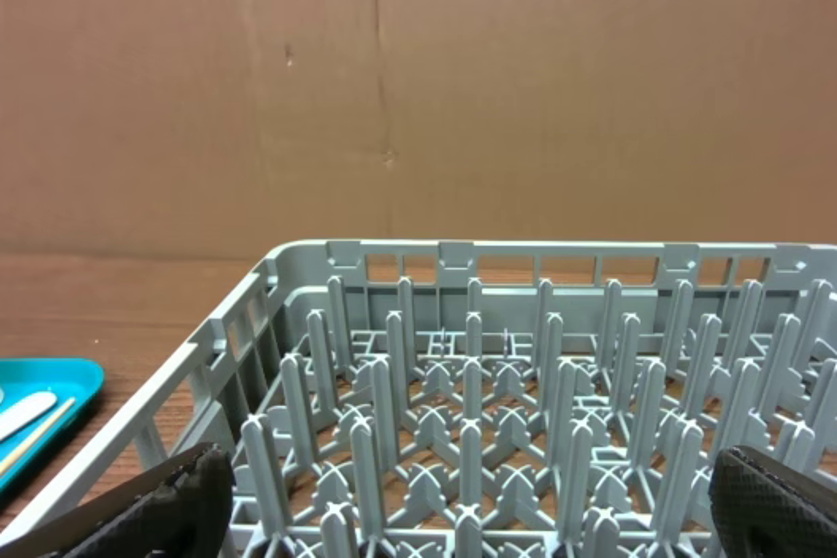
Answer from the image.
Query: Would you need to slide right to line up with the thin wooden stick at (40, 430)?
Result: No.
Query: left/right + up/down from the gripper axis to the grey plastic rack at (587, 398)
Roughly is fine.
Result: The in-plane displacement from the gripper axis to the grey plastic rack at (587, 398) amounts to 9 cm right and 18 cm down.
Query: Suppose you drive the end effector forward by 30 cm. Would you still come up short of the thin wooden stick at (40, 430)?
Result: No.
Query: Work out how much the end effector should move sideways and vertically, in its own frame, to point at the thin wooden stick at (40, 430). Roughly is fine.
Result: Aligning the claw with the thin wooden stick at (40, 430) in the gripper's own frame takes 30 cm left and 17 cm down.
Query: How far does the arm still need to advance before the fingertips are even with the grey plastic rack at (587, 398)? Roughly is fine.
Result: Approximately 26 cm.
